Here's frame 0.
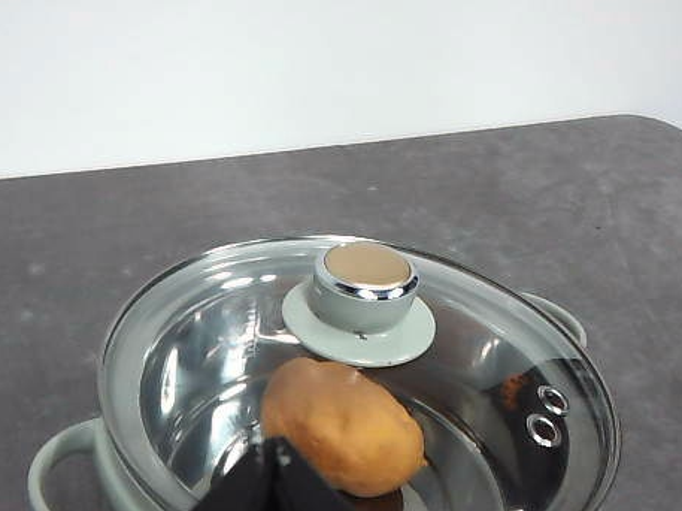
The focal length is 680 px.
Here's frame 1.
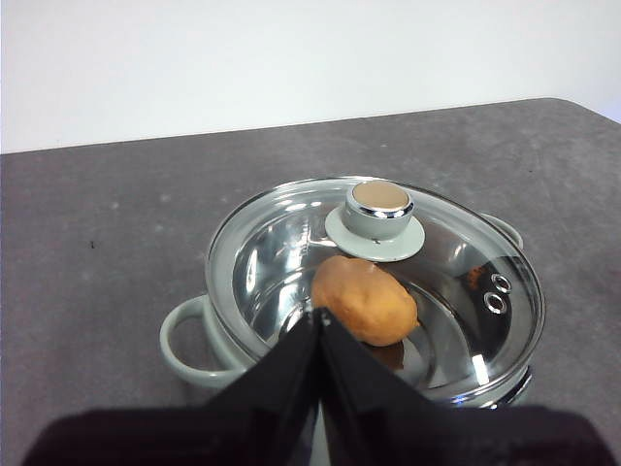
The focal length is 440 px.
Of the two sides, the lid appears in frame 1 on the right.
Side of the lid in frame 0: right.
